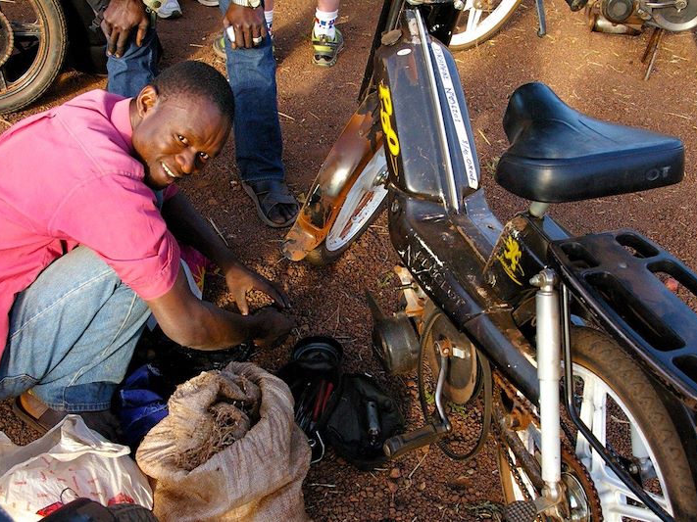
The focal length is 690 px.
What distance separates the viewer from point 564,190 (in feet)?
5.17

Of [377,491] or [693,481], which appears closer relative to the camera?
[693,481]

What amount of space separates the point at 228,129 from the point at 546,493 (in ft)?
4.49

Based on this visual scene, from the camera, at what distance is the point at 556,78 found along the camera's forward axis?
184 inches

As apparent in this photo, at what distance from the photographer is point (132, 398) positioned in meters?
2.41

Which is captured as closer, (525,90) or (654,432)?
(654,432)

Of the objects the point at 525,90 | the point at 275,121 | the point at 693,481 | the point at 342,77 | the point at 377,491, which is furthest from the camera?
the point at 342,77

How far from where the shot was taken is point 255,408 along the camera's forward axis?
2161 mm

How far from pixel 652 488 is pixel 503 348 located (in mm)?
959

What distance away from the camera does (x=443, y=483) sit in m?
2.43

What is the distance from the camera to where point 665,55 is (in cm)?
503

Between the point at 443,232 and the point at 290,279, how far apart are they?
1.15 metres

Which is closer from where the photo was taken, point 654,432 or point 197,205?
point 654,432

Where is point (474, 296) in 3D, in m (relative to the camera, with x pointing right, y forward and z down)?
(0.36, 1.95, 0.10)

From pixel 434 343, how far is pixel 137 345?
1.15 meters

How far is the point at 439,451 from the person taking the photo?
254 centimetres

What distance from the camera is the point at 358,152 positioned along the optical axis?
2.62 m

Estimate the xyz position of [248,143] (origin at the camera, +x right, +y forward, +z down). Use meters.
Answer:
(-0.48, 3.31, -0.57)

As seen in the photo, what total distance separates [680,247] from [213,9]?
3438 mm

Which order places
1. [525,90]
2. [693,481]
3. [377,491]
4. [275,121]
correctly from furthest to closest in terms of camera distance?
1. [275,121]
2. [377,491]
3. [525,90]
4. [693,481]

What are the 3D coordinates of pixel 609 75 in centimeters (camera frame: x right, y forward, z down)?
(180, 474, -128)

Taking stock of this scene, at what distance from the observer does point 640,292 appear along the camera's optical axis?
59.5 inches

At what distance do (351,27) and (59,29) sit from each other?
2059 mm
